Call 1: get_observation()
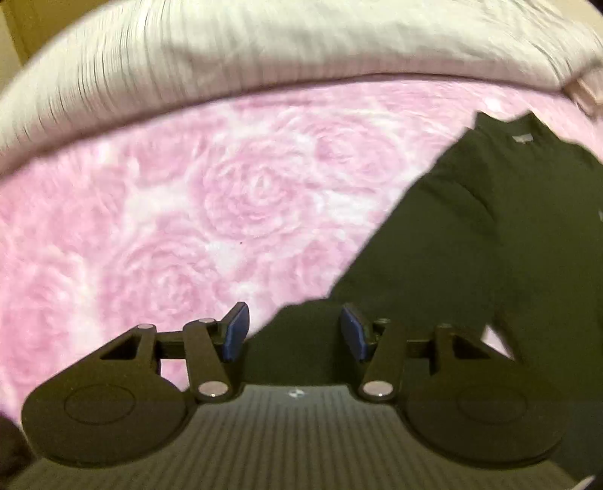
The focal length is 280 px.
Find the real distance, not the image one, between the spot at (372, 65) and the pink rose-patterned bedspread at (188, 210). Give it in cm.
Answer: 32.7
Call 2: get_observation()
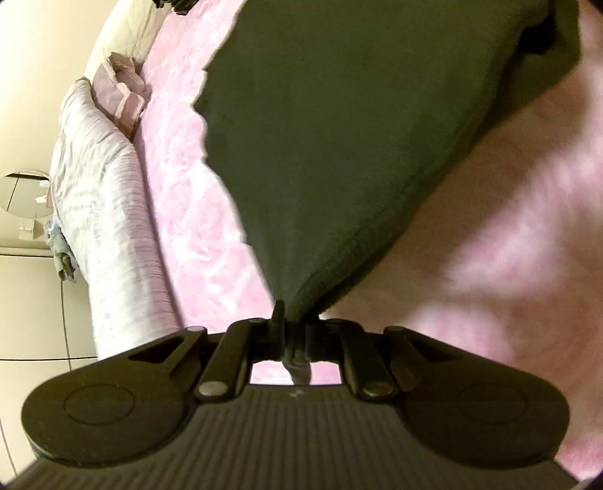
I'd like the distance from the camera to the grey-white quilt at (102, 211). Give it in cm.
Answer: 61.5
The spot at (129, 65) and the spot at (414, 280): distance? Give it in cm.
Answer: 140.5
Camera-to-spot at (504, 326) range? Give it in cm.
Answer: 14.7
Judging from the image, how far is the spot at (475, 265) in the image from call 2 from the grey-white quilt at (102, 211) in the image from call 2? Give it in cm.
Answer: 79.8
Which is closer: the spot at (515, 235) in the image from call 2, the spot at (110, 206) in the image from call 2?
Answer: spot at (515, 235) in the image from call 2
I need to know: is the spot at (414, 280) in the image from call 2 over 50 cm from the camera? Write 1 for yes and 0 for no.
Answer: 0
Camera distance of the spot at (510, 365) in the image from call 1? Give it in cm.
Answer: 6.3
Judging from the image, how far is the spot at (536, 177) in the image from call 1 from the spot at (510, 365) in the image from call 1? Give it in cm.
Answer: 34.4
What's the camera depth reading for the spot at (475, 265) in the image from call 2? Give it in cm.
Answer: 16.6
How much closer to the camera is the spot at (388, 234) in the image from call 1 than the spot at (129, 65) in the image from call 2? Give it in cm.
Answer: 68.6
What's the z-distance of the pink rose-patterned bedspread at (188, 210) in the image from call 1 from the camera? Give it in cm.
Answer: 24.0
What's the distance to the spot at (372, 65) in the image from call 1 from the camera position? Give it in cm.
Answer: 34.0
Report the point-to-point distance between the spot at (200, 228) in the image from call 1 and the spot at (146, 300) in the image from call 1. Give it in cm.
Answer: 7.6
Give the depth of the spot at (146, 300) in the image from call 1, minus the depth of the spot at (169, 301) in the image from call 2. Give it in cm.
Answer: -30.6
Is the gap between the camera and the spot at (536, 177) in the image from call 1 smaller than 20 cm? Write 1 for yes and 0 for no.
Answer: 0
